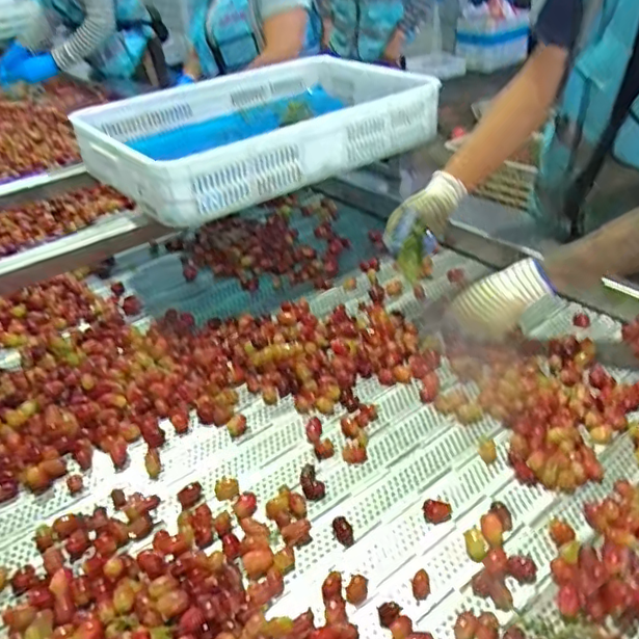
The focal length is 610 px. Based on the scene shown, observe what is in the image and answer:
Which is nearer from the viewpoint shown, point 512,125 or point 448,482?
point 448,482

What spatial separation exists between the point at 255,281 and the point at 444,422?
469 millimetres

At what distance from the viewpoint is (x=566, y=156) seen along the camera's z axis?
98.1 cm

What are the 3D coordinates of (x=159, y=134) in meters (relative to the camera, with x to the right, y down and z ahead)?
(-0.321, -0.371, 1.226)

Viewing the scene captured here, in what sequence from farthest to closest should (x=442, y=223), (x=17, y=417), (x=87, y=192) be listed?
1. (x=87, y=192)
2. (x=442, y=223)
3. (x=17, y=417)

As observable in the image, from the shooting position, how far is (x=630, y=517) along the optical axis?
25.03 inches

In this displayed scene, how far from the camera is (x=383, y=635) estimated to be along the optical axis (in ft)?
1.843

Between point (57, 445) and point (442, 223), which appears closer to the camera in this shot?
point (57, 445)

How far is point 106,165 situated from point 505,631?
0.882 meters

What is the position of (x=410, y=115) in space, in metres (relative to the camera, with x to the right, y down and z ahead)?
(0.171, -0.381, 1.142)

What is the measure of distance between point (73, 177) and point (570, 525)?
1.019 m

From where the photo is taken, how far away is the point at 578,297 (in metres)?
0.971

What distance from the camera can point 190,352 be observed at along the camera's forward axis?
3.042 feet

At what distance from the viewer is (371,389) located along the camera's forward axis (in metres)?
0.842

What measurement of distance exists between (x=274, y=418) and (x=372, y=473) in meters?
0.160

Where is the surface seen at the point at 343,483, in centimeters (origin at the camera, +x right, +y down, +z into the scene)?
(2.8, 19.3, 71.7)

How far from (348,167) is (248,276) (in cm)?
27.4

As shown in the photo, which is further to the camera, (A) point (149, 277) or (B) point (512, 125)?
(A) point (149, 277)

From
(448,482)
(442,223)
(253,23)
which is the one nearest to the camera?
(448,482)

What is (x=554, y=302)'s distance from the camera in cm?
100.6

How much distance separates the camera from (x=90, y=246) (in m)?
0.934

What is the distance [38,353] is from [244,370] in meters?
0.340

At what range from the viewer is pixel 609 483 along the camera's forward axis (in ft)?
2.255
